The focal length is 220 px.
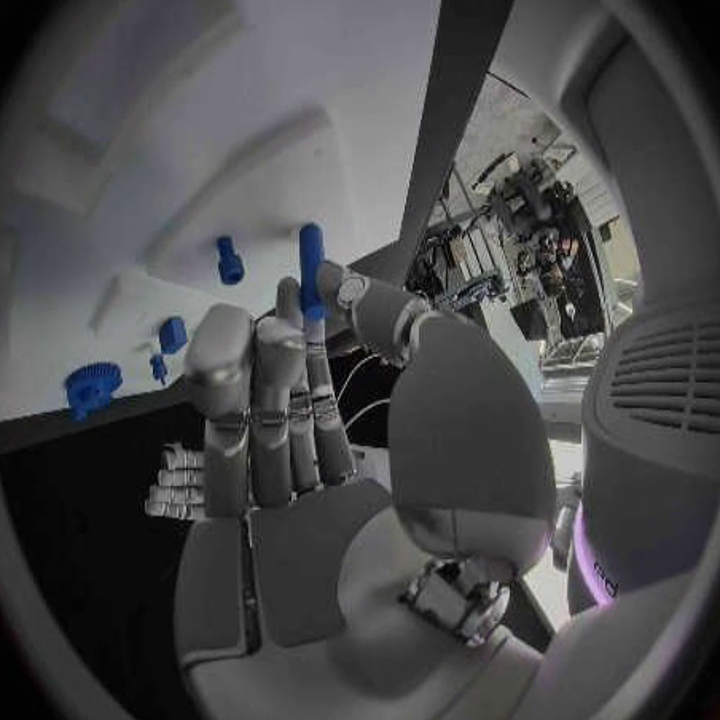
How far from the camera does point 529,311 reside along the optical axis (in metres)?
2.512

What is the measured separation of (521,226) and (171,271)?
254.1 cm

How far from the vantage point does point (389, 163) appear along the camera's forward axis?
0.358 feet

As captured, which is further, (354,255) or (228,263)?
(354,255)

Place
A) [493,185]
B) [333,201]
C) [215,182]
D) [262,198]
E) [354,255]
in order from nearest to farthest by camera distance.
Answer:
[215,182]
[262,198]
[333,201]
[354,255]
[493,185]

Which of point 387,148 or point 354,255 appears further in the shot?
point 354,255

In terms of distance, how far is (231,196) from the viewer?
0.251ft

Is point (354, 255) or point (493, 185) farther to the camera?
point (493, 185)

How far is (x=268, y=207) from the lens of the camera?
0.314 ft

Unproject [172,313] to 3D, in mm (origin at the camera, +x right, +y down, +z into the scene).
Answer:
(-141, -28, 123)

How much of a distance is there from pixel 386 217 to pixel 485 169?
207.8cm

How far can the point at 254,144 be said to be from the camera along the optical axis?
0.063m

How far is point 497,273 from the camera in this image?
3.635 feet

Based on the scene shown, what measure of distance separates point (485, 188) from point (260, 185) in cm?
235.1

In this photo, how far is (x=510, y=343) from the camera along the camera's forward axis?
306.8 cm

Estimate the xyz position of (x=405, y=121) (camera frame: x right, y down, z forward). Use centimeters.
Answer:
(2.3, -9.8, 8.3)

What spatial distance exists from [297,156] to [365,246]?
133mm

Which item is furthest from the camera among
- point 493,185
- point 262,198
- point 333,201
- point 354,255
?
point 493,185

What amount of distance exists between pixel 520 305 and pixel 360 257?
11.417 ft

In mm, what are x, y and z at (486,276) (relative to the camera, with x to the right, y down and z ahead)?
(780, -411, 1147)

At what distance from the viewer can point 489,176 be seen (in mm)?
1475

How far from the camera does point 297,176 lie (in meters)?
0.087

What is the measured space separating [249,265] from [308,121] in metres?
0.091
